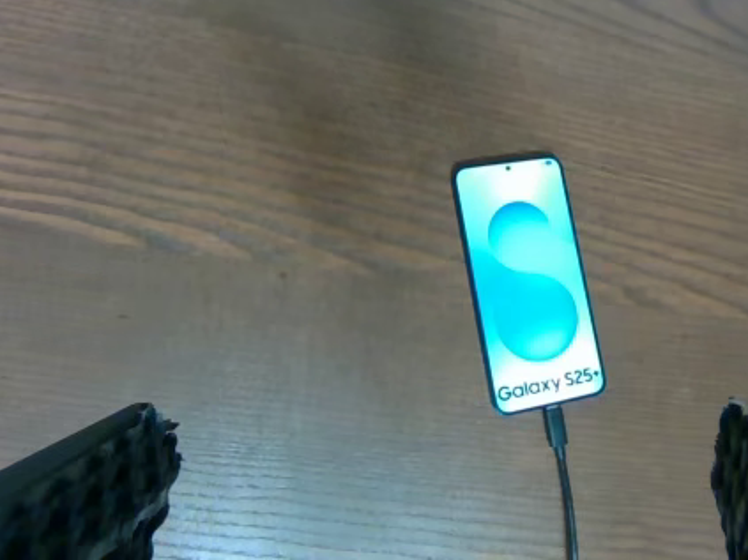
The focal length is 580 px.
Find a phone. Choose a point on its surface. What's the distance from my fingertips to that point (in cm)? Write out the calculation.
Where the fingertips would meet: at (444, 446), depth ≈ 9.5 cm
Phone: at (541, 354), depth ≈ 35.8 cm
Forward = object depth − fingertip depth = 35.8 − 9.5 = 26.3 cm
Right of the fingertips ≈ 5.8 cm
Down from the fingertips ≈ 3.6 cm
Distance = √(forward² + right² + down²) = √(26.3² + 5.8² + 3.6²) = 27.2 cm
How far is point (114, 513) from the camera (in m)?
0.080
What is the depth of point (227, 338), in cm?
32.8
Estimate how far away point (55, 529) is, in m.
0.068
